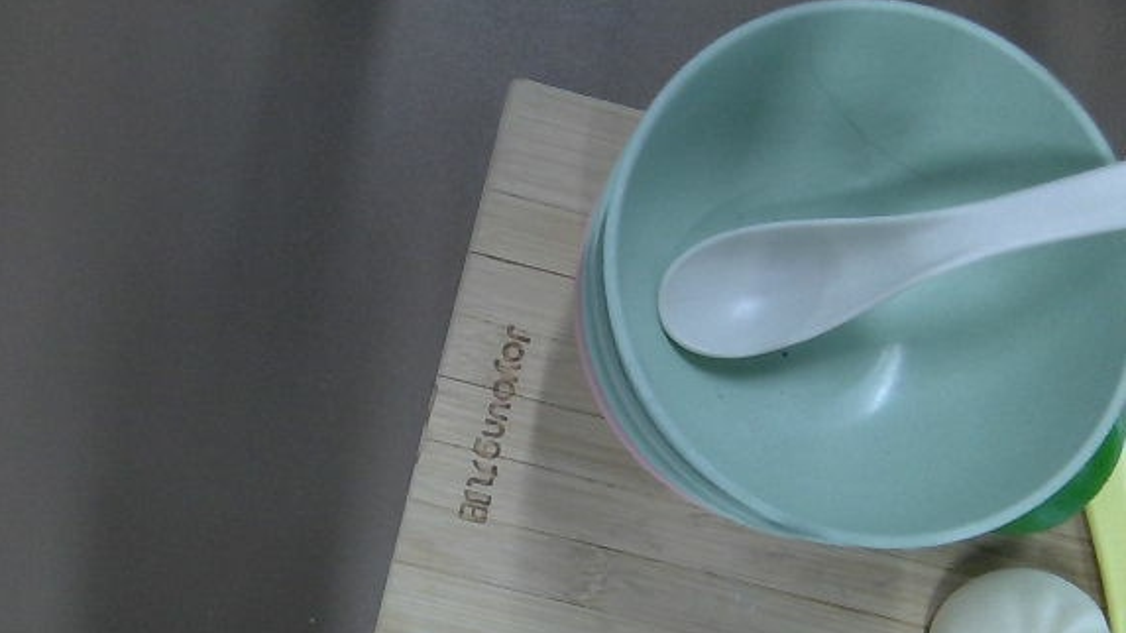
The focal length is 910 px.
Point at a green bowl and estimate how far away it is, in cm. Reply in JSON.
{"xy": [918, 427], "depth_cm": 25.7}
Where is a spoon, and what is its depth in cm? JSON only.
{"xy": [757, 289], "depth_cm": 25.7}
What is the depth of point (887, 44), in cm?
23.5
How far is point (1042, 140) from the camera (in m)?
0.237
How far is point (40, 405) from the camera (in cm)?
33.0
